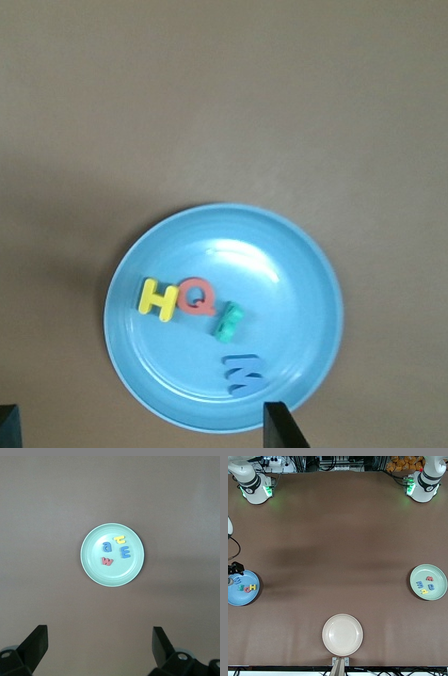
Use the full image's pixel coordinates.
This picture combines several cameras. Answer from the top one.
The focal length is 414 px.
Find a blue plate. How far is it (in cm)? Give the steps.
Pixel: (285, 277)
Opposite edges: (104, 319), (343, 319)
Size in pixels = 343 - 104 = 239 px
True size ~ 19.7 cm
Depth = focal length * true size / size in pixels = 414 * 19.7 / 239 = 34.1 cm
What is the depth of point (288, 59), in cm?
33.7
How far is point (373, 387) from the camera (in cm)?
37.5
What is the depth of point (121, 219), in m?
0.35
